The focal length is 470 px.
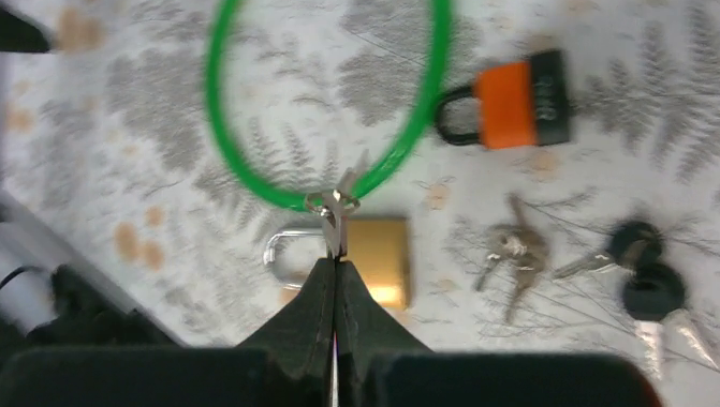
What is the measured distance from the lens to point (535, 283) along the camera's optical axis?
261mm

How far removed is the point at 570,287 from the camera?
25.3 cm

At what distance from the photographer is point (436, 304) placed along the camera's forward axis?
29.3cm

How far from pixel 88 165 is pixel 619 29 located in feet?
1.536

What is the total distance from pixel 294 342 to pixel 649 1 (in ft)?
0.769

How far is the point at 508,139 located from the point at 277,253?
0.191m

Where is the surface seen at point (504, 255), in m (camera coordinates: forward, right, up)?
(0.266, 0.081, -0.030)

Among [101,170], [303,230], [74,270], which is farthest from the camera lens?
[74,270]

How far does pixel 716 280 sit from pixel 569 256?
0.206ft

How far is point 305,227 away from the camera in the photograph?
0.335 m

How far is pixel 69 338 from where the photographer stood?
1.395 ft

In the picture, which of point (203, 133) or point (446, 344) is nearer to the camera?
point (446, 344)

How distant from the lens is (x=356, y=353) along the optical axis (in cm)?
7.3

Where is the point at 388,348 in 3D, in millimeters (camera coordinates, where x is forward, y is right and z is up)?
(78, 5, -25)

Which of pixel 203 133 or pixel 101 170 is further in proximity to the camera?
pixel 101 170

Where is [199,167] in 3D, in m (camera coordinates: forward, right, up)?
(0.381, -0.134, 0.030)

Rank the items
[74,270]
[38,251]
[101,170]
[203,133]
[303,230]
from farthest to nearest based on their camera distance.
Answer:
[38,251]
[74,270]
[101,170]
[203,133]
[303,230]

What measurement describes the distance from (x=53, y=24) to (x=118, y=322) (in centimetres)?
31.4

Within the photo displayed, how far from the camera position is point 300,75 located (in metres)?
0.320

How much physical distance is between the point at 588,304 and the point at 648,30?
0.138 meters

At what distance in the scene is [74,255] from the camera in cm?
49.8

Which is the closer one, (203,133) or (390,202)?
(390,202)

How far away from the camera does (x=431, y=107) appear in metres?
0.272
